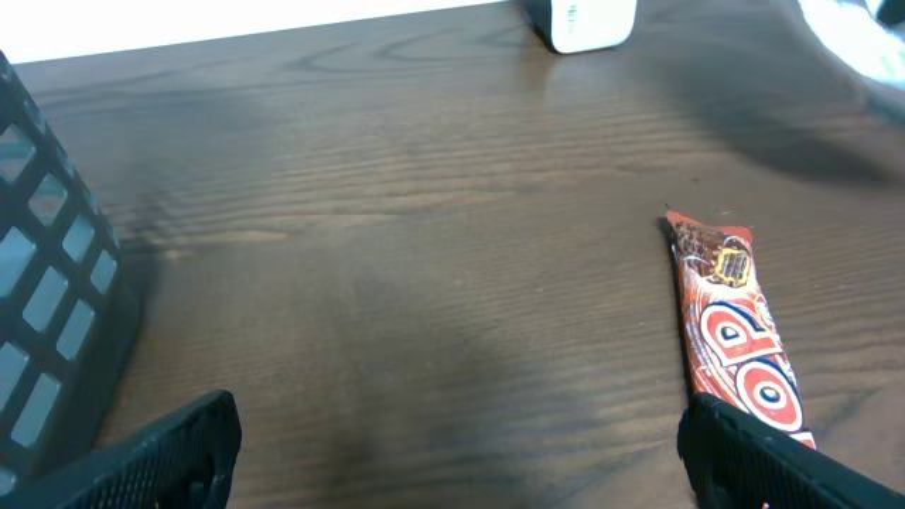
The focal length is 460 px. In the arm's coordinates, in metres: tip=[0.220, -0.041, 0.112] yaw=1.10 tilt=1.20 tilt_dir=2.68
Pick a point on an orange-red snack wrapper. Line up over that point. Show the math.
Orange-red snack wrapper: at (740, 368)
Spot straight below the gripper: below the picture
Gap right in the picture ≈ 0.132 m
Gap up in the picture ≈ 0.066 m
Picture right, in the arm's axes = (cos(yaw), sin(yaw)) = (cos(1.10), sin(1.10)) = (0.454, 0.891)
Picture up, in the arm's axes = (-sin(yaw), cos(yaw)) = (-0.891, 0.454)
Move = gap right × picture right + gap up × picture up = 0.132 × (0.454, 0.891) + 0.066 × (-0.891, 0.454) = (0.001, 0.148) m
Target = tip + move = (0.220, -0.041) + (0.001, 0.148) = (0.221, 0.107) m
Distance to move = √(0.001² + 0.148²) = 0.148 m
Already lined up (within 0.02 m)? 0.148 ≥ 0.02, so no
